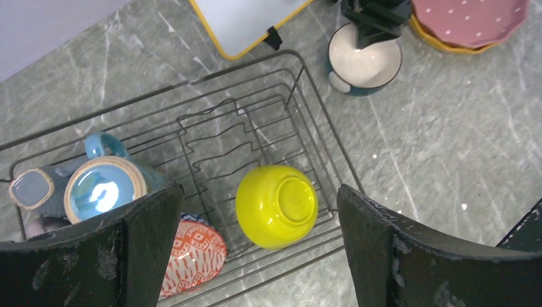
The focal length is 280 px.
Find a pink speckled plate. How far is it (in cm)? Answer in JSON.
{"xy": [469, 20], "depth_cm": 47.4}
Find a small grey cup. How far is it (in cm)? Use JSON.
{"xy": [31, 188], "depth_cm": 30.4}
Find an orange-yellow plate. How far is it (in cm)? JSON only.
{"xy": [435, 40], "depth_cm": 46.5}
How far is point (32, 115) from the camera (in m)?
0.437
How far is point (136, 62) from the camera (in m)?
0.462
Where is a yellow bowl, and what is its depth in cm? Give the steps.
Position in the image: (276, 206)
Edge pixels: (276, 165), (276, 249)
Size in pixels = 249 − 165 = 84 px
Real size ≈ 10.3 cm
Depth = focal length × real size ÷ size in pixels = 280 × 10.3 ÷ 84 = 34.3 cm
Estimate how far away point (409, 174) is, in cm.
44.0
